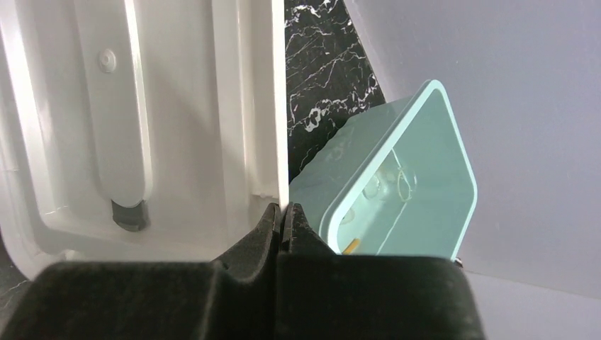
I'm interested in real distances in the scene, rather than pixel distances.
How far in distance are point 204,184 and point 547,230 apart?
678 mm

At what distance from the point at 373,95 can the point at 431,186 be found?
0.187 metres

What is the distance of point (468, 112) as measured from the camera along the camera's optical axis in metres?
0.527

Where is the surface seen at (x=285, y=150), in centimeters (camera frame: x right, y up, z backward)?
(-0.7, 1.0, -13.8)

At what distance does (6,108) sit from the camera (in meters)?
0.181

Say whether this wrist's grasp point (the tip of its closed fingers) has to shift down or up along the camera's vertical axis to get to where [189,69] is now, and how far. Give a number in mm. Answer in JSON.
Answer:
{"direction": "up", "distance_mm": 67}

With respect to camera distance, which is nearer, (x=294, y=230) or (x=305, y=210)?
(x=294, y=230)

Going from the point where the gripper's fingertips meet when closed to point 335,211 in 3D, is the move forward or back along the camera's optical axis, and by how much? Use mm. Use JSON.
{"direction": "forward", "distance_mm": 109}

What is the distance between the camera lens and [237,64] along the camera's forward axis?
131mm

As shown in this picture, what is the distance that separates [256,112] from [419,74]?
47.7 cm

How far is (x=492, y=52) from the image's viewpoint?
0.449m

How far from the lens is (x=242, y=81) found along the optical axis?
0.132 metres

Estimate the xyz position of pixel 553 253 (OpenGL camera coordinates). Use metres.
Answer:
(0.498, -0.158, -0.600)

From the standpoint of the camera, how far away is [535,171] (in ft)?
1.714

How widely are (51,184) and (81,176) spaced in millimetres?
27

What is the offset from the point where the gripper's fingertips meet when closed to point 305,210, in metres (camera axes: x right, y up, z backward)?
(0.012, -0.020, -0.160)

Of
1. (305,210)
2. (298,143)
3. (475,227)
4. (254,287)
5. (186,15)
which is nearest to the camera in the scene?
(254,287)

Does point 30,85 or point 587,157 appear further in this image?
point 587,157

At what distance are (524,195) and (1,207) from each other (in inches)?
27.70

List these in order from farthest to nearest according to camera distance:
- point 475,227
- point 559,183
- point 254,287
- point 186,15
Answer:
1. point 475,227
2. point 559,183
3. point 186,15
4. point 254,287

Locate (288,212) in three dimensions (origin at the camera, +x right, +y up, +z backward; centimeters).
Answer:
(-0.5, -1.6, -12.7)

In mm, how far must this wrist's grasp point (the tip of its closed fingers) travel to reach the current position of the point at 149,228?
81

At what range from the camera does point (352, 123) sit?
0.453m

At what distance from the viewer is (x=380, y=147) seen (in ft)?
1.005

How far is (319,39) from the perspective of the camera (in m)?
0.457

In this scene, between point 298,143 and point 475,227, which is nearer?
point 298,143

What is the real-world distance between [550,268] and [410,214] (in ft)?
1.248
